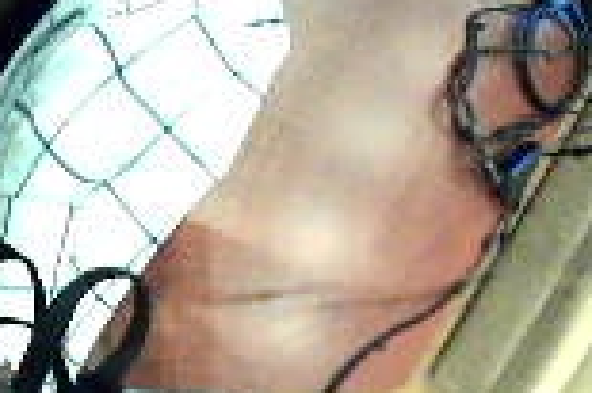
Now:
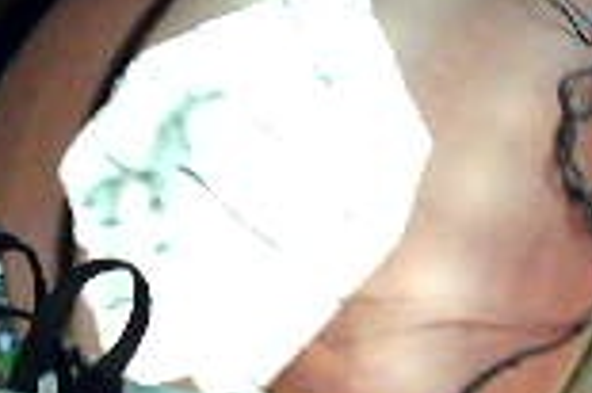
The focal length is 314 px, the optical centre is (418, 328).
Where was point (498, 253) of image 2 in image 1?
[364, 192]
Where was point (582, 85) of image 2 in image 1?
[496, 21]
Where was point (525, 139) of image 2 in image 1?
[415, 68]
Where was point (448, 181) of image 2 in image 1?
[313, 103]
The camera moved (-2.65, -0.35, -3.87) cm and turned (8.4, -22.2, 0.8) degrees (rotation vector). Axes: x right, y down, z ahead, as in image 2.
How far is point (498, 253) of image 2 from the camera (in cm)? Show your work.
Match in image 1: (364, 192)
Lens distortion: too large to triangulate
Depth ≈ 29.6 cm
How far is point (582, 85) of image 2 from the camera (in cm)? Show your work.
Match in image 1: (496, 21)
Lens distortion: too large to triangulate
Depth ≈ 24.2 cm
